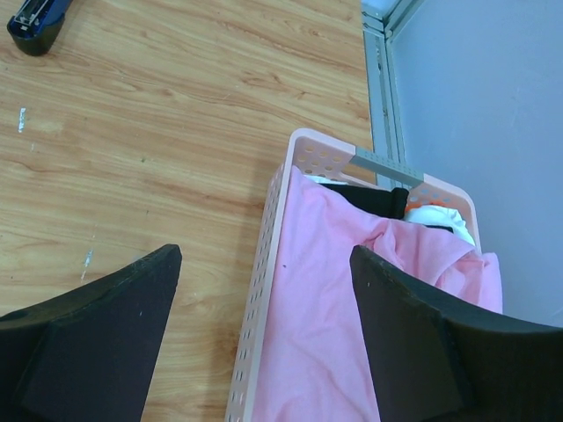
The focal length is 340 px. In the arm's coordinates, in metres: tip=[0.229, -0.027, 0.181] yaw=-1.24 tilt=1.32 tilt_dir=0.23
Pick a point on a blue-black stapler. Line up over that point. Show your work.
Blue-black stapler: pixel (33, 28)
Where the gripper would land: (198, 309)
Offset right in the picture ≈ -0.180 m
Offset up in the picture ≈ 0.236 m
Picture right, in the arm's axes = (cos(yaw), sin(yaw)) = (cos(-1.24), sin(-1.24)) = (0.325, -0.946)
Picture up, in the arm's axes = (-sin(yaw), cos(yaw)) = (0.946, 0.325)
Move = offset right × picture right + offset up × picture up = -0.180 × (0.325, -0.946) + 0.236 × (0.946, 0.325) = (0.165, 0.247) m
Target = tip + move = (0.229, -0.027) + (0.165, 0.247) = (0.394, 0.220) m
Distance to move = √(0.165² + 0.247²) = 0.297 m
Lined up before moving (within 0.02 m)? 0.297 ≥ 0.02, so no
